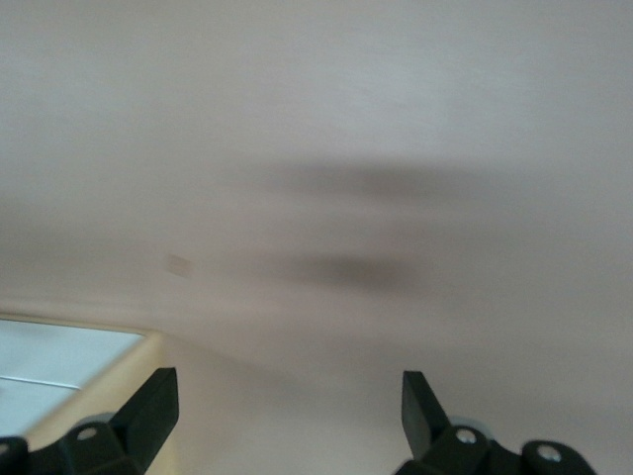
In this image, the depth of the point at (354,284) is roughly 399 millimeters.
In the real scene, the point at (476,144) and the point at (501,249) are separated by 102 millimeters, point to point.
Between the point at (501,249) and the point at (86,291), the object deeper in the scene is the point at (86,291).
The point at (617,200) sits 332 millimeters from the camera.
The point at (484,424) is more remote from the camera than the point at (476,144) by 74 millimeters.
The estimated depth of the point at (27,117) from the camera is 417 millimeters.
